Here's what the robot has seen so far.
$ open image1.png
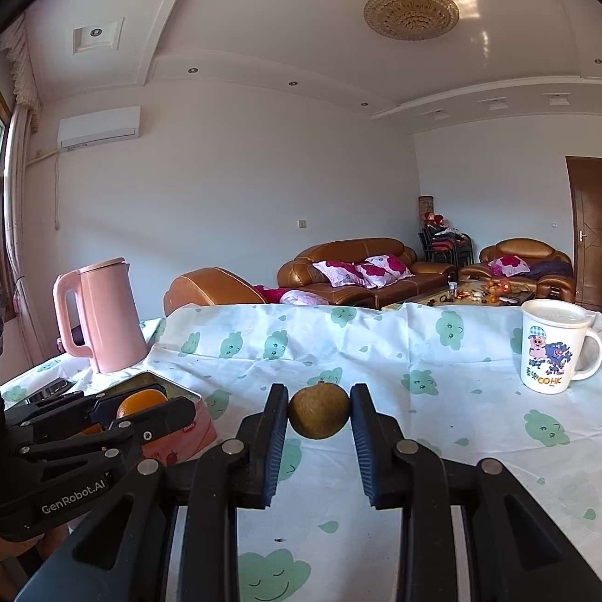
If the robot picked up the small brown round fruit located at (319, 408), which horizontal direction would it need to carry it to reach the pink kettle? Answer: left
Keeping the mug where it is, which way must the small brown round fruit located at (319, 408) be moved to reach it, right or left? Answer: right
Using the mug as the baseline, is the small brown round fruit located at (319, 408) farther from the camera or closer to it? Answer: closer
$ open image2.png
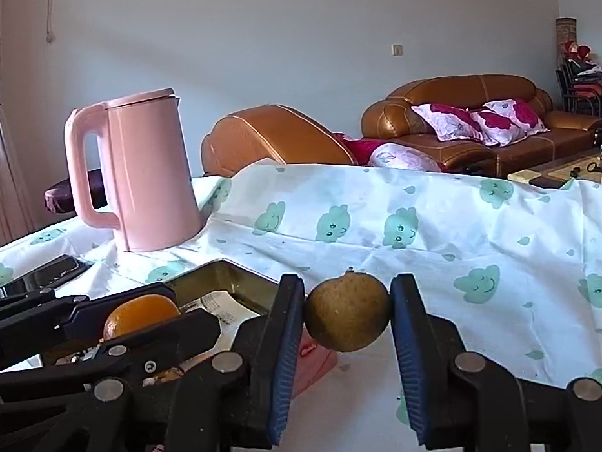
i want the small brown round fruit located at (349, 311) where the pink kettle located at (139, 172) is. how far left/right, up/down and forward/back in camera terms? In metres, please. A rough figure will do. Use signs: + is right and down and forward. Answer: [-0.28, -0.05, 0.38]
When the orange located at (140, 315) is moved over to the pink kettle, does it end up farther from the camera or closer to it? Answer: farther
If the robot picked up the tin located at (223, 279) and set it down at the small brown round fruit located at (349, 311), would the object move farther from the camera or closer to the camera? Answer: closer
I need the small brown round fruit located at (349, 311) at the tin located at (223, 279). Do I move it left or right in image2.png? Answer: left
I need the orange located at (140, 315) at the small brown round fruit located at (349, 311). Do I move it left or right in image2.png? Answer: right
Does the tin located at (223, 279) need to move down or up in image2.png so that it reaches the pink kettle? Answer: up
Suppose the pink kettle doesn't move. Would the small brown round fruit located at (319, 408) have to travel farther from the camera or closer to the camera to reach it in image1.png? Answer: farther
